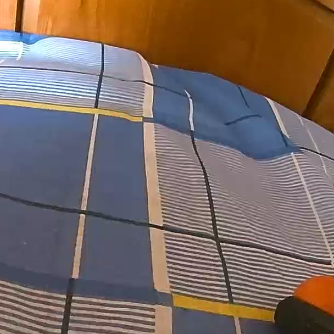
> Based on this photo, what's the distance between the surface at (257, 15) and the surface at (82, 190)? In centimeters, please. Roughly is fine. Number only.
33
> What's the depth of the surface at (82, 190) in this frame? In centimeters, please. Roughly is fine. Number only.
18
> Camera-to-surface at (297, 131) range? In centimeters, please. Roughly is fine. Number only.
37
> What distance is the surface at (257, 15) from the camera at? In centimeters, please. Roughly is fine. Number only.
38
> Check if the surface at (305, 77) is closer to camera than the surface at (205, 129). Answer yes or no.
No
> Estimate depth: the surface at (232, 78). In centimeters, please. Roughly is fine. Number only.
43
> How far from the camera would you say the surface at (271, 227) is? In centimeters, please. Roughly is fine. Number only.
22
